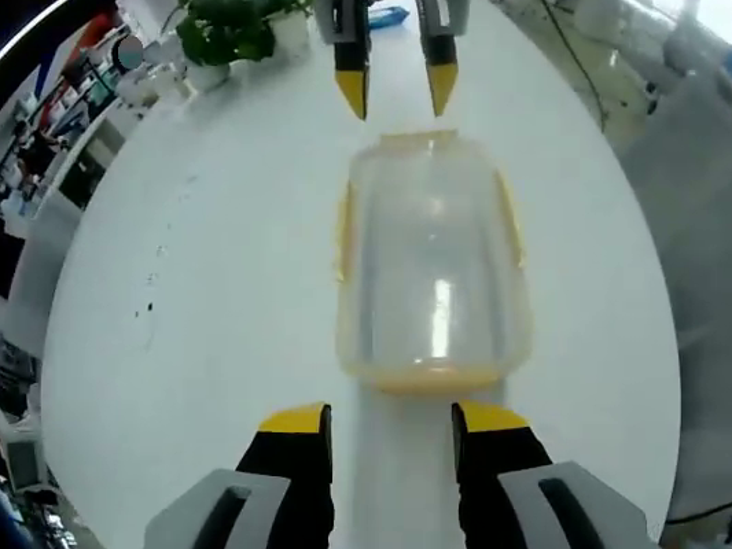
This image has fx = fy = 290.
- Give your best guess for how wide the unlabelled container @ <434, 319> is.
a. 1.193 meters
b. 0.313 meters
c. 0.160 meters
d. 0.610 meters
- c. 0.160 meters
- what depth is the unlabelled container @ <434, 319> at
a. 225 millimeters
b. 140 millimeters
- a. 225 millimeters
